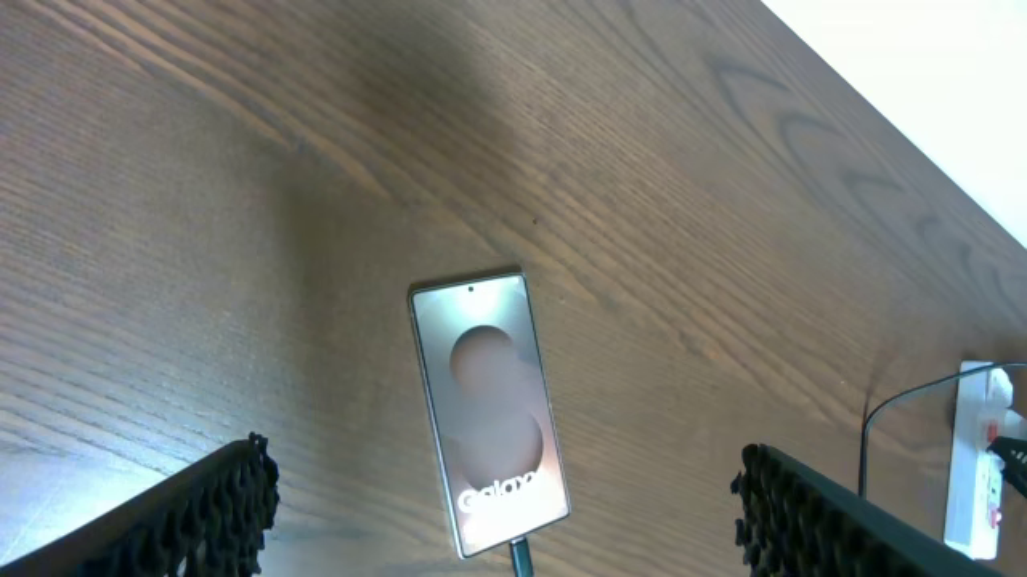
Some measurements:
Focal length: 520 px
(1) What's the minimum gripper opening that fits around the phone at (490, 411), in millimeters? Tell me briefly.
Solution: To fit around the phone at (490, 411), the fingers should spread 77 millimeters.
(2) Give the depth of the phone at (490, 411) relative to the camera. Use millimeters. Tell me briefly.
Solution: The depth of the phone at (490, 411) is 322 millimeters.
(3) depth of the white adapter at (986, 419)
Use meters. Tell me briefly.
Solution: The range from the camera to the white adapter at (986, 419) is 0.557 meters.
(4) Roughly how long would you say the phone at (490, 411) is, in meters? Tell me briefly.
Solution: The object referred to as the phone at (490, 411) is roughly 0.160 meters long.
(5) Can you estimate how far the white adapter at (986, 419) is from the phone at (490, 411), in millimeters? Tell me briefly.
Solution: As the crow flies, the phone at (490, 411) to the white adapter at (986, 419) is 577 millimeters.
